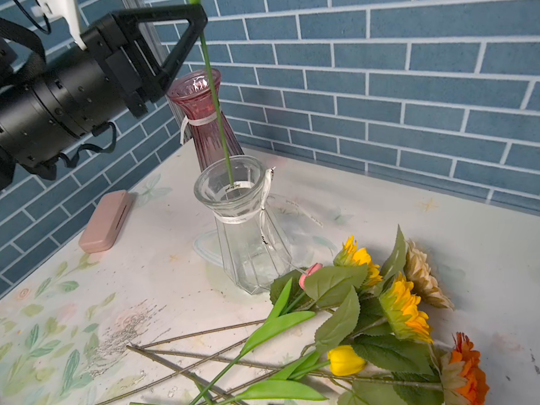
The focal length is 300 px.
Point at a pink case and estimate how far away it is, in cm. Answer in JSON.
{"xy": [99, 237], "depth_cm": 62.9}
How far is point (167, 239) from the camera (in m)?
0.618
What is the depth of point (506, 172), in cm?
46.6
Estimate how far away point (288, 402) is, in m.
0.376
